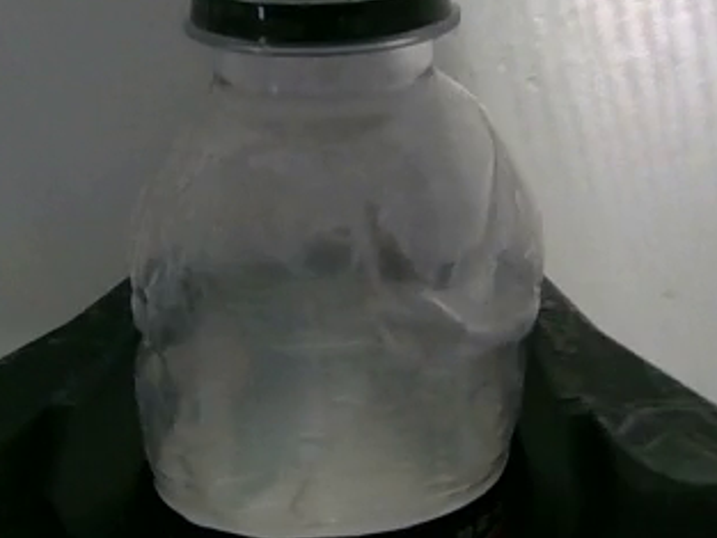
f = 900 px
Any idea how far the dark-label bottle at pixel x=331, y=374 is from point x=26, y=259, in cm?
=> 8.6 cm
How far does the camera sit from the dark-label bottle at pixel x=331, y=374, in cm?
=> 9.4 cm
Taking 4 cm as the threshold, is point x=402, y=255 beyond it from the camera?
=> yes
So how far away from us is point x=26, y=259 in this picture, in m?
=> 0.159 m
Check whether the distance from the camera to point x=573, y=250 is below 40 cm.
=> yes
